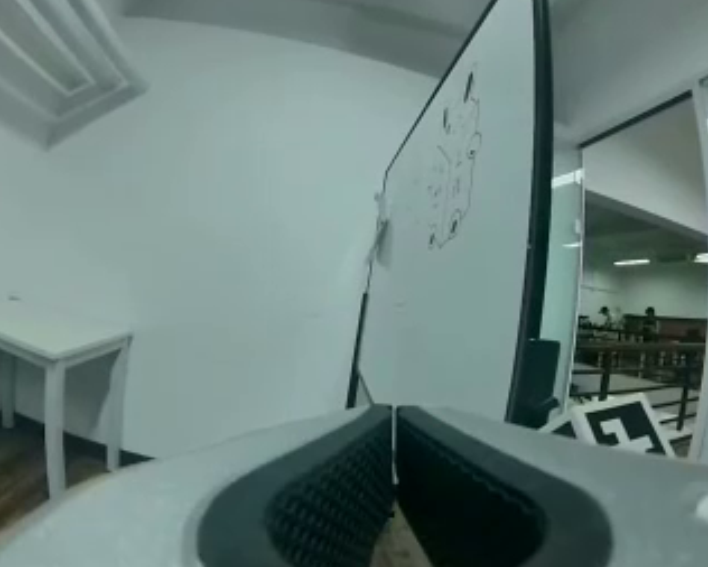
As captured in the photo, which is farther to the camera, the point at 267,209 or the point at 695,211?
the point at 695,211

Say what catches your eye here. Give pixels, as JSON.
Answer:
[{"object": "whiteboard", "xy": [460, 238]}]

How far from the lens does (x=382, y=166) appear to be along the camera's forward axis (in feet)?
5.868

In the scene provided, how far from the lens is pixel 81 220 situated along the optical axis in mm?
1583

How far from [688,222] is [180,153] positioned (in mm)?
4164

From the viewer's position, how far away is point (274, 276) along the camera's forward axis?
171.7 centimetres

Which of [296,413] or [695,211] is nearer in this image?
[296,413]

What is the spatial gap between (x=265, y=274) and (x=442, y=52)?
6.143 feet

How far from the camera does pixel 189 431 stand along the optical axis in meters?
1.671

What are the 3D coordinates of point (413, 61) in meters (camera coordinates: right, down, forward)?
(0.367, -1.454, 1.916)

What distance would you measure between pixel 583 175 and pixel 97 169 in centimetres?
302.4

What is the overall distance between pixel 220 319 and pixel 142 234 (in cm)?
60.7

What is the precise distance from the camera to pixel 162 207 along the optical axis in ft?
5.396

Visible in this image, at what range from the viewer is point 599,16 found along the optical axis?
5.372 feet

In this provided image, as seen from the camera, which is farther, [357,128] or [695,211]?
[695,211]

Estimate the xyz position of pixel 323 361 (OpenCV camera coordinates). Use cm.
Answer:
(-15.8, 40.5, 174.8)

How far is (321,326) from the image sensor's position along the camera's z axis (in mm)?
1746

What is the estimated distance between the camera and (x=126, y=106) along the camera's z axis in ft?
5.279
